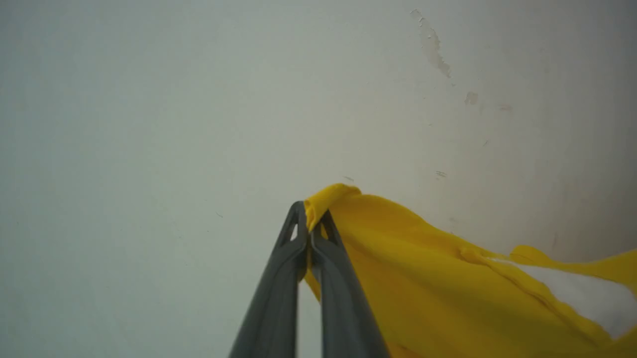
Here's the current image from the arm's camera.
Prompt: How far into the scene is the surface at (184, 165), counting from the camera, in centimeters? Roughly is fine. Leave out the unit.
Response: 35

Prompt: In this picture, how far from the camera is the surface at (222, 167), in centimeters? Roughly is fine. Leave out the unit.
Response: 35

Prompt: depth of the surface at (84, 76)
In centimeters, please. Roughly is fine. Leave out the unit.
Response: 31

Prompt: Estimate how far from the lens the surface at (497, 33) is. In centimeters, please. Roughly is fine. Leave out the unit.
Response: 34

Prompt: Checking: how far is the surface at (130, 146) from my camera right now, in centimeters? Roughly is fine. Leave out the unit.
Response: 33

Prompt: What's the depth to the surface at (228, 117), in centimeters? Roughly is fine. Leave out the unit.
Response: 33

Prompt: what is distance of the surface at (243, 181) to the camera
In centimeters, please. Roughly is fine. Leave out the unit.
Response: 36

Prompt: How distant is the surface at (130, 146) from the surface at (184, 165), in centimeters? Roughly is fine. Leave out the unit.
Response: 7

